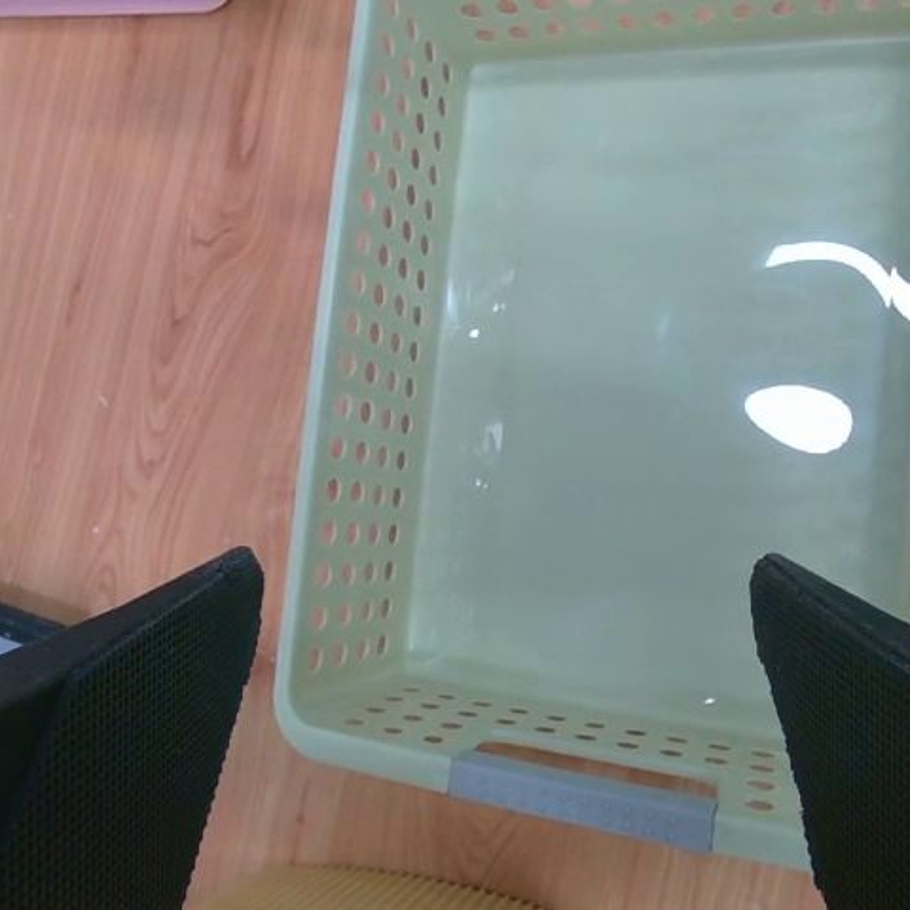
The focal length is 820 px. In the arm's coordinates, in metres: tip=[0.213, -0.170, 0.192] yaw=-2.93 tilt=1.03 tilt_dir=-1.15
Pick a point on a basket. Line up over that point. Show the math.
Basket: pixel (662, 336)
Going straight down, the gripper lands at: (662, 564)
Gap right in the image ≈ 0.001 m
Gap up in the image ≈ 0.090 m
Image right, in the arm's axes = (cos(yaw), sin(yaw)) = (cos(-2.93), sin(-2.93)) = (-0.978, -0.210)
Image up, in the arm's axes = (-sin(yaw), cos(yaw)) = (0.210, -0.978)
Move = gap right × image right + gap up × image up = 0.001 × (-0.978, -0.210) + 0.090 × (0.210, -0.978) = (0.018, -0.088) m
Goal = tip + move = (0.213, -0.170) + (0.018, -0.088) = (0.231, -0.258) m
Length of the move = √(0.018² + (-0.088)²) = 0.090 m
Already lined up (within 0.02 m)? 0.090 ≥ 0.02, so no
